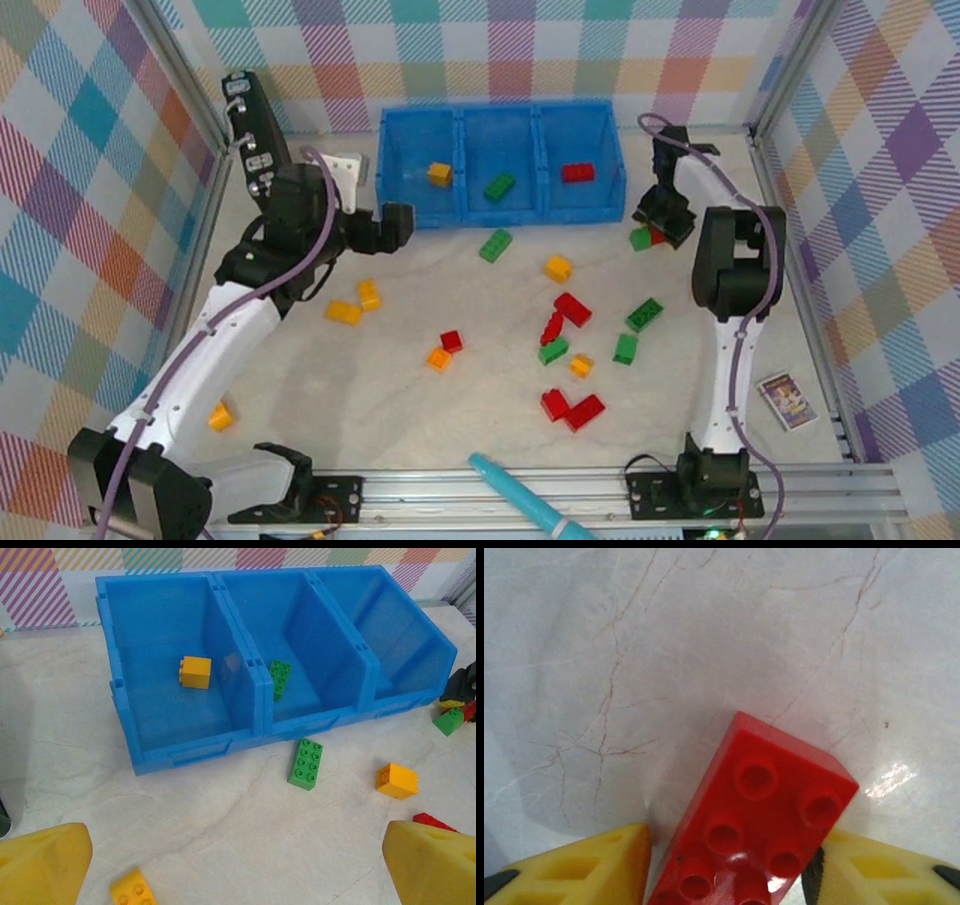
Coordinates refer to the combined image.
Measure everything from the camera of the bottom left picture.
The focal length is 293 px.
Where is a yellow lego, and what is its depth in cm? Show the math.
Position in the image: (196, 671)
Opposite edges: (179, 671), (210, 674)
Size in the image = √((210 - 179)² + (674 - 671)²) = 31 px
True size ≈ 4.4 cm
Distance = focal length × true size / size in the image = 293 × 4.4 / 31 = 41.6 cm
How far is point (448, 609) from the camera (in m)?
0.68
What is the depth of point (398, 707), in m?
0.44
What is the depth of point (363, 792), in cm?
39.8
